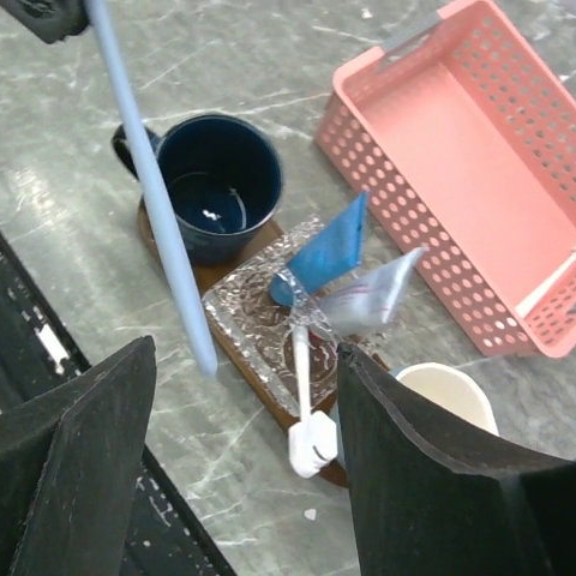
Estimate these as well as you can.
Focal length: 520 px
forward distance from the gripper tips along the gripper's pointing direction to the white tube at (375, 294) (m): 0.10
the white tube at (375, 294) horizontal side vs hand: right
